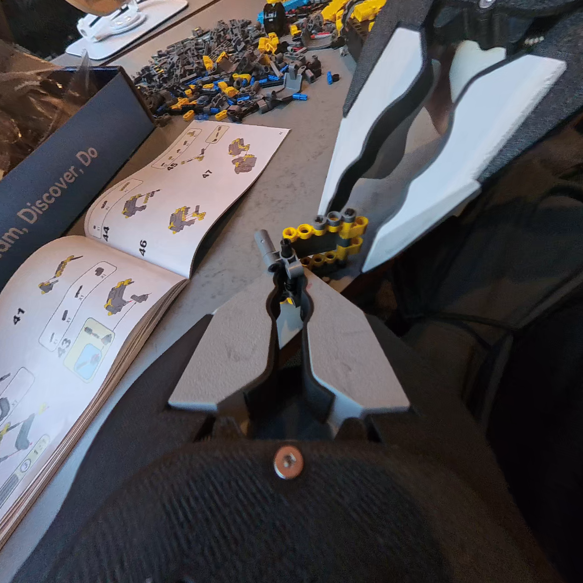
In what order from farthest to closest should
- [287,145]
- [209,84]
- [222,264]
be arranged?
[209,84] > [287,145] > [222,264]

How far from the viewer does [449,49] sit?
11.9 centimetres

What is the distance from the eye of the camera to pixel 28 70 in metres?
0.215

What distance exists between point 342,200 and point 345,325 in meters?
0.090

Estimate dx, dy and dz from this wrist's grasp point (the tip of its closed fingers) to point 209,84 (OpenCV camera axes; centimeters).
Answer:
(-10.4, -24.8, 15.8)

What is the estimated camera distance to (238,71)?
0.298m

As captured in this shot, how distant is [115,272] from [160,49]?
1.477 feet

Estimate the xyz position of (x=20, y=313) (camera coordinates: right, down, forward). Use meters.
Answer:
(-0.199, 0.016, 0.180)

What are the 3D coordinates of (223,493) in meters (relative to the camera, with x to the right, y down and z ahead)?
(-0.013, 0.038, 0.045)

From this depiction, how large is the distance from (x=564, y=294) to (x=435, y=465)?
9.48 inches

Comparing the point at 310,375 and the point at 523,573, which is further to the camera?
the point at 310,375

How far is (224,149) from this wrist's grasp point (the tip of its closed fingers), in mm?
175

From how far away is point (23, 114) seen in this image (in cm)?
21.9

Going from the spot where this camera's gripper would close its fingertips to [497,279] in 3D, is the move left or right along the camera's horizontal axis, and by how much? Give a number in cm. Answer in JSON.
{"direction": "right", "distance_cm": 18.5}

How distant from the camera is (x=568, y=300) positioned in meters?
0.190

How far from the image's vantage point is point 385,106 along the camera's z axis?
0.393 ft

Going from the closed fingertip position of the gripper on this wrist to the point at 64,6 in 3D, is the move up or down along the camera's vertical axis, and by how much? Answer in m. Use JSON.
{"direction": "up", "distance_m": 1.304}

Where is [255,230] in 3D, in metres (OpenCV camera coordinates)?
(-0.028, -0.049, 0.194)

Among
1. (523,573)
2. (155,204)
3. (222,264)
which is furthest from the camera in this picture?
(155,204)

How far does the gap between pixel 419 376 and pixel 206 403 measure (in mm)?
60

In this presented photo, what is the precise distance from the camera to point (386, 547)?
40 millimetres

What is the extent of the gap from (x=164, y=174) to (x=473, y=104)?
24.5 cm

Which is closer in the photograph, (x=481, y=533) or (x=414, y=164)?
(x=481, y=533)

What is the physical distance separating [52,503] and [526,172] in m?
0.456

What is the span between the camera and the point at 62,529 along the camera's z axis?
0.044 m

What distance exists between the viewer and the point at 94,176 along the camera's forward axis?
24.4 centimetres

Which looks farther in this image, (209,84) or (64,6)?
(64,6)
